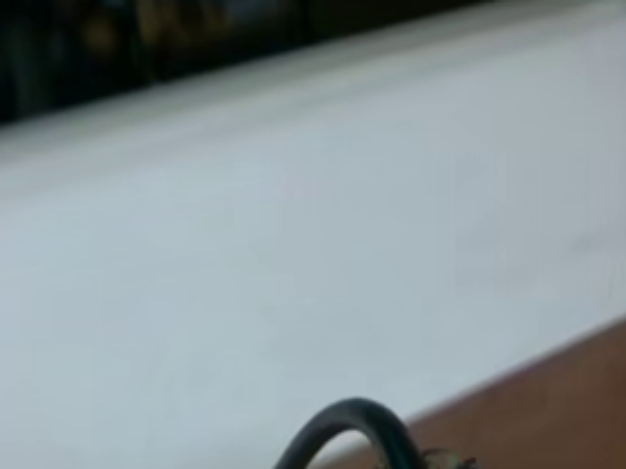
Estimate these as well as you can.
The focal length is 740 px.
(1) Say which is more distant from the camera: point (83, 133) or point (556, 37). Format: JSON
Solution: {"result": "point (556, 37)"}
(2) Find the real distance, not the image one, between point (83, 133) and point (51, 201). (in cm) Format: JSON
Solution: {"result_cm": 5.2}
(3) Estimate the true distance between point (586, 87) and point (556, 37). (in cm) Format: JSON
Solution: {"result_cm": 6.3}
